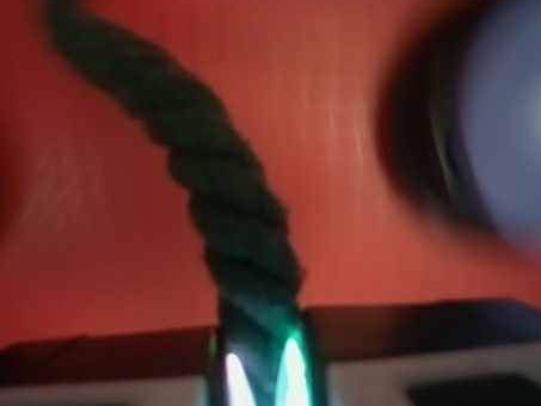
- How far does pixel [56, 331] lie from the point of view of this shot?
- about 124 mm
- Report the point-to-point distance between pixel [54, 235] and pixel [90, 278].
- about 17 mm
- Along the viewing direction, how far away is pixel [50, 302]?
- about 122 mm
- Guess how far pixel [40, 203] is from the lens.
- about 117 mm
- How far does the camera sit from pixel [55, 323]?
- about 123 mm
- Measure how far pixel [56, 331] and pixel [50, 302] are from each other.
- about 10 mm
